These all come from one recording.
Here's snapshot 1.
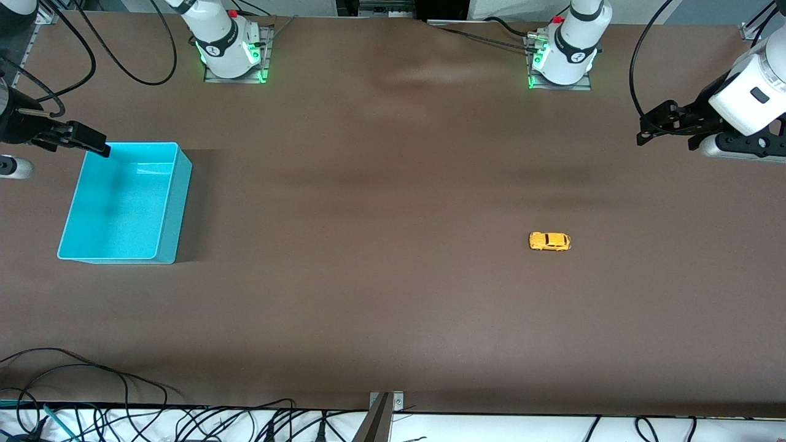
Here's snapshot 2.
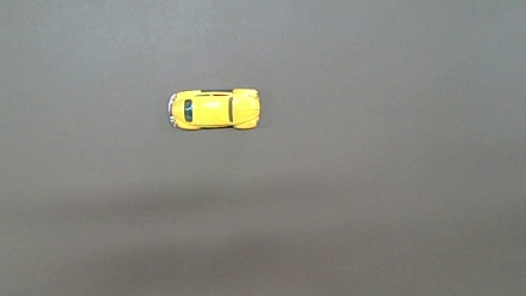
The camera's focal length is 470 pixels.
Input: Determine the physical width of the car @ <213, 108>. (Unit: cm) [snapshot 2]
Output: 4.5cm
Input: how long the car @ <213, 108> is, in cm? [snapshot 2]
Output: 10.8cm
